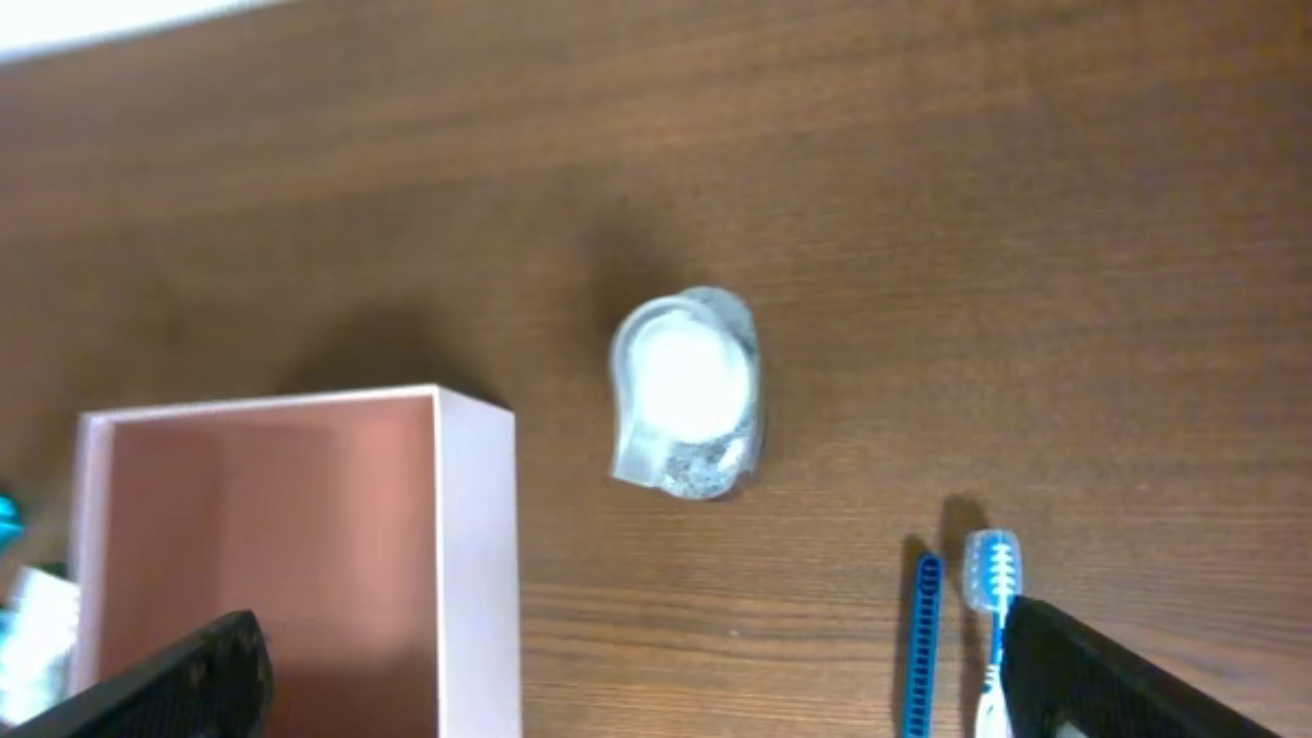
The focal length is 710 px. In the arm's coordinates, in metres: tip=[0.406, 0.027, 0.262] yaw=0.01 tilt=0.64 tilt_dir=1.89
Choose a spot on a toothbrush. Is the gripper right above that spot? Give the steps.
Toothbrush: at (994, 546)
Going straight down, the gripper lands at: (729, 554)
Error right in the image ≈ 0.116 m
Error up in the image ≈ 0.006 m
Image right, in the arm's axes = (cos(yaw), sin(yaw)) = (cos(0.01), sin(0.01)) = (1.000, 0.010)
Image up, in the arm's axes = (-sin(yaw), cos(yaw)) = (-0.010, 1.000)
Move = error right × image right + error up × image up = 0.116 × (1.000, 0.010) + 0.006 × (-0.010, 1.000) = (0.116, 0.007) m
Goal = tip + move = (0.406, 0.027) + (0.116, 0.007) = (0.522, 0.034) m
Distance to move = √(0.116² + 0.007²) = 0.116 m
Lined up (within 0.02 m)? 0.116 ≥ 0.02, so no
